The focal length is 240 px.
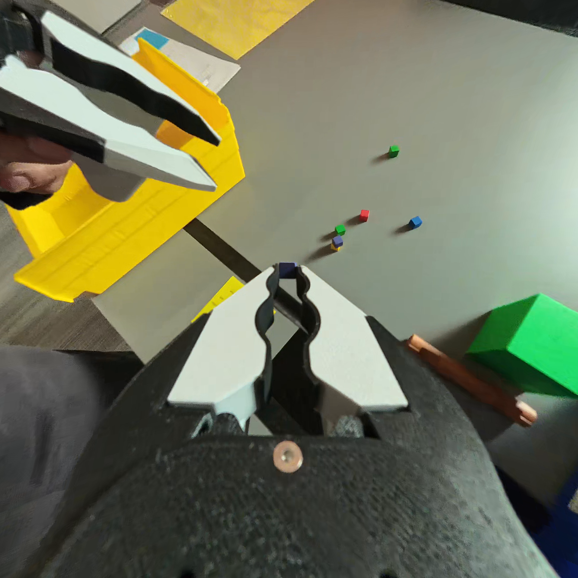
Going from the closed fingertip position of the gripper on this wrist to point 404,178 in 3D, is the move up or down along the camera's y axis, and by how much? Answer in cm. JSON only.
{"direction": "up", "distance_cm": 13.6}

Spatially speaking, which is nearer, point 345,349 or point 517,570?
point 517,570

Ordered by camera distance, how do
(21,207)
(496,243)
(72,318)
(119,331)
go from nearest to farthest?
(21,207)
(496,243)
(119,331)
(72,318)

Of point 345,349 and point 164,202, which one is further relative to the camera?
point 164,202

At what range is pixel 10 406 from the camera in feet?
0.77

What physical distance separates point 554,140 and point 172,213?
1.667 ft

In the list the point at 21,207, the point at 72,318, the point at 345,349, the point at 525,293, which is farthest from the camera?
the point at 72,318

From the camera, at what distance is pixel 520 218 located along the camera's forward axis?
0.29 m

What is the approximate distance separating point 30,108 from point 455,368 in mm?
343

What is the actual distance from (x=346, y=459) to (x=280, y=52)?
1.994 ft

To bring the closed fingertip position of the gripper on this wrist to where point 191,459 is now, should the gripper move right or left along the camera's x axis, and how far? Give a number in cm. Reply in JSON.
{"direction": "left", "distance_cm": 2.0}

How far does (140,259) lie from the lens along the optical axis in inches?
13.22

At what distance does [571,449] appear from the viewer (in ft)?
0.72

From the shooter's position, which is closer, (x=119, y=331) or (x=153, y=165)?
(x=153, y=165)

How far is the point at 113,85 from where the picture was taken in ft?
0.49

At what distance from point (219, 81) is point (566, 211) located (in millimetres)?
556

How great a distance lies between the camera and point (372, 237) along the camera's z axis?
31.1 cm

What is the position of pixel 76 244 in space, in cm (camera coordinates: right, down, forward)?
(-22.2, -4.6, 25.3)

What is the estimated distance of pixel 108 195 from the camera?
16.3cm

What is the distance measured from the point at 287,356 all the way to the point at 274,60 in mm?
515

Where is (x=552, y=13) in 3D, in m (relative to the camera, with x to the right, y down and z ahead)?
(0.566, -0.591, 0.521)

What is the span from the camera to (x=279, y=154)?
0.37m

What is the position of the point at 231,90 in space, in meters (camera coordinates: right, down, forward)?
(-0.102, -0.350, 0.428)

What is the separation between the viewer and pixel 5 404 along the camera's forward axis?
0.23 m

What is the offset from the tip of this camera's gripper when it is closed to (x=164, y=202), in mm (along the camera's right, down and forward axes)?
(-150, -90, 140)

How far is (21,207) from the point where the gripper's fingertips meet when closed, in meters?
0.21

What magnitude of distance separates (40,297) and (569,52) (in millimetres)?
1930
